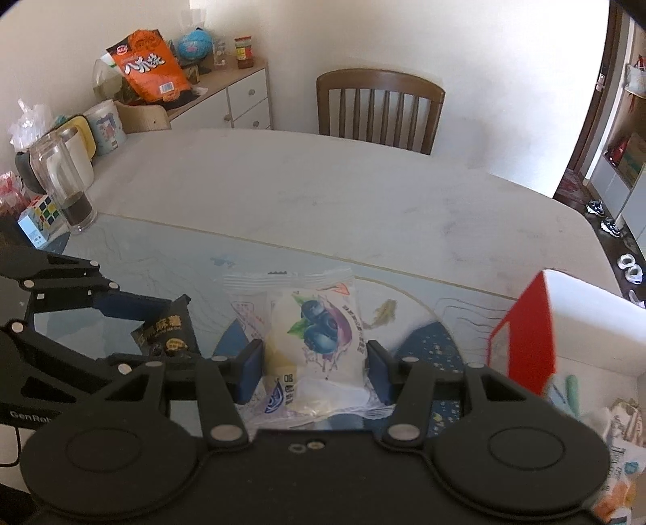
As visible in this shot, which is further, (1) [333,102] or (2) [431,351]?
(1) [333,102]

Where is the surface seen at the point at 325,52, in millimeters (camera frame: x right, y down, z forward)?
(37, -844, 908)

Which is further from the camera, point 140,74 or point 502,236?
point 140,74

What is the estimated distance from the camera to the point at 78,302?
0.147m

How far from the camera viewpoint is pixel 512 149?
942mm

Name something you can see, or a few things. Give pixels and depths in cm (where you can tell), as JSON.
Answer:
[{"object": "cabinet", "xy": [238, 101], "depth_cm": 91.0}, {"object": "puzzle cube", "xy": [47, 209]}, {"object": "blueberry pastry packet", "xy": [311, 335], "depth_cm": 13.1}, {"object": "glass mug", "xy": [61, 182]}, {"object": "red box", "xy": [529, 335], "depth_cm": 19.0}, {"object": "orange snack bag", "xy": [149, 67], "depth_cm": 54.0}]

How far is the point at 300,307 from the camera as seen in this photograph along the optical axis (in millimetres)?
143

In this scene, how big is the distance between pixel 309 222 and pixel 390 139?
872mm

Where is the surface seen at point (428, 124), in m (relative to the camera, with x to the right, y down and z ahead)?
(0.415, -0.557, 0.953)

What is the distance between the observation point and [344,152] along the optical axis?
507 mm

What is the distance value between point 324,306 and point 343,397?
45mm

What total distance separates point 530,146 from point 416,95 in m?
0.519

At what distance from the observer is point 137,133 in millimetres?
653

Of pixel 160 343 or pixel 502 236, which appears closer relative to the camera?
pixel 160 343

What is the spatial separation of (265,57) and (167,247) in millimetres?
1045

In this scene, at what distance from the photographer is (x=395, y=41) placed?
80.0cm

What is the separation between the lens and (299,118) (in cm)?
116.4

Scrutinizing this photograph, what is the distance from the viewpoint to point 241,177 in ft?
1.524
